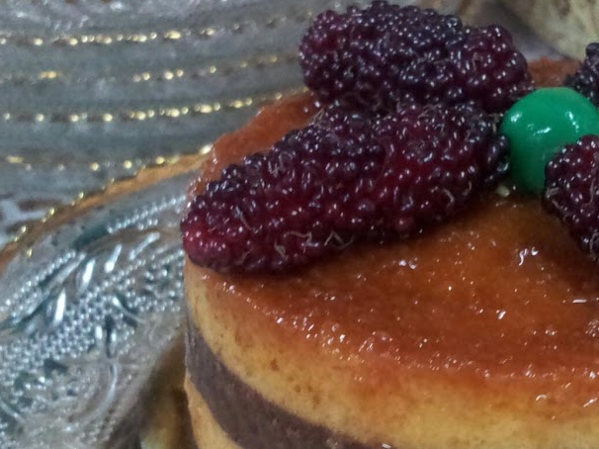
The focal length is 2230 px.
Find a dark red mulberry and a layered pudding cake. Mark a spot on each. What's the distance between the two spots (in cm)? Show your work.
Dark red mulberry: pixel (344, 188), depth ≈ 25.5 cm
Layered pudding cake: pixel (518, 388), depth ≈ 24.6 cm
Gap across the image ≈ 3.0 cm
Depth gap = 25.5 - 24.6 = 0.9 cm
Distance = sqrt(gap across the image^2 + depth gap^2) = sqrt(3.0^2 + 0.9^2) = 3.1 cm
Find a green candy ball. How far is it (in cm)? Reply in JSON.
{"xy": [547, 133], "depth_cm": 26.6}
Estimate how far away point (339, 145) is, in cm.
25.5
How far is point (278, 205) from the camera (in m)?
0.25
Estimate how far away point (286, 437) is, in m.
0.26
